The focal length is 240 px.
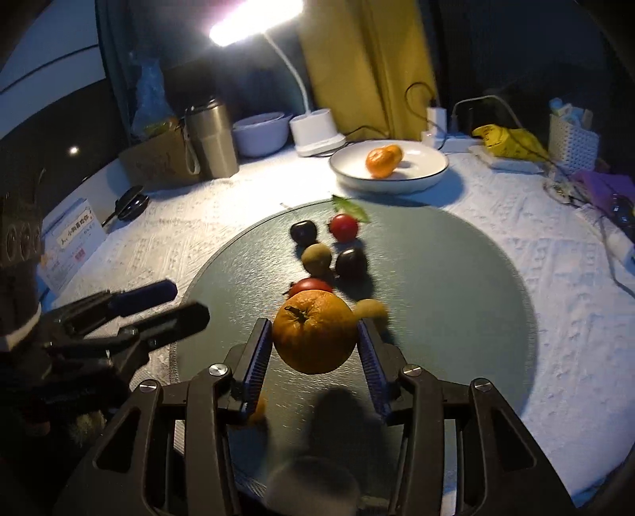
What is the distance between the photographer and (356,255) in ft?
0.62

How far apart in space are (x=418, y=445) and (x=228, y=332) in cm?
17.0

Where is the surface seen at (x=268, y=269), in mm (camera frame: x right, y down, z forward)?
(-44, 9, 230)

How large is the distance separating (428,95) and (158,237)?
1.826 feet

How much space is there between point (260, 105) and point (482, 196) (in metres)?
0.55

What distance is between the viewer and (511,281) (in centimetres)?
16.0

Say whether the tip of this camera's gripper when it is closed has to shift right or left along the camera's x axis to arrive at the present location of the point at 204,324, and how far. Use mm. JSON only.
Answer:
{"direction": "left", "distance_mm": 63}

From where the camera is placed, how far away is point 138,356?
8.6 centimetres

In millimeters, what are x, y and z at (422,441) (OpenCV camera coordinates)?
(27, 45, 44)

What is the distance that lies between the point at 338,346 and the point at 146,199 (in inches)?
20.23

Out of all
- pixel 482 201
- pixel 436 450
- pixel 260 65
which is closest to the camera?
pixel 436 450

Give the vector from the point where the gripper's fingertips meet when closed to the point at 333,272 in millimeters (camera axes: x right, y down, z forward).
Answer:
(16, -26, 82)

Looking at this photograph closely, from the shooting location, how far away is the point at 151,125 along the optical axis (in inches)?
14.81

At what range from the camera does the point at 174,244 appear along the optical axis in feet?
0.99

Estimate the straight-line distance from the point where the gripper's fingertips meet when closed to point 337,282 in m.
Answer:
0.08

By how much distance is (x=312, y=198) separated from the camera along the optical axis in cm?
32.2

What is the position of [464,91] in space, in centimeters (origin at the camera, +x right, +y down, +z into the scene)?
(33.3, -37.3, 36.9)

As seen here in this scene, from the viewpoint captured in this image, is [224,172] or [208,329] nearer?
[208,329]

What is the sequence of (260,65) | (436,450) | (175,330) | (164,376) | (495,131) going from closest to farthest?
(436,450), (175,330), (164,376), (495,131), (260,65)

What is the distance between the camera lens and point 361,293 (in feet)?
0.62

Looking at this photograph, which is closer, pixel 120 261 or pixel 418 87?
pixel 120 261

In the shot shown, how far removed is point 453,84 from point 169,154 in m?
0.63

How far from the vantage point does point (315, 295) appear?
116 mm

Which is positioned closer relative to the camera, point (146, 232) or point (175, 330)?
point (175, 330)

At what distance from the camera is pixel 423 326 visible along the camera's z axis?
15.5 cm

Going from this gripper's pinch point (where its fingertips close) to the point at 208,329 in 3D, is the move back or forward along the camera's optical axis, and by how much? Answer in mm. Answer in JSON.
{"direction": "forward", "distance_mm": 58}

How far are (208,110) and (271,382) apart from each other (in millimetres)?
428
